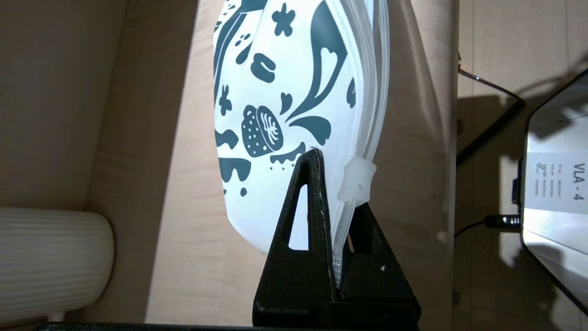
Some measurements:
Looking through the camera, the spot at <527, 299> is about seventy centimetres away.
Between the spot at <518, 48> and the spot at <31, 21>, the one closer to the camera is the spot at <31, 21>.
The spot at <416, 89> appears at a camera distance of sixteen centimetres.
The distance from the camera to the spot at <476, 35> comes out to eighty-five centimetres.
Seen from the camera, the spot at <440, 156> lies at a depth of sixteen centimetres.
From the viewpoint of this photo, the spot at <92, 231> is twenty-seven centimetres away.
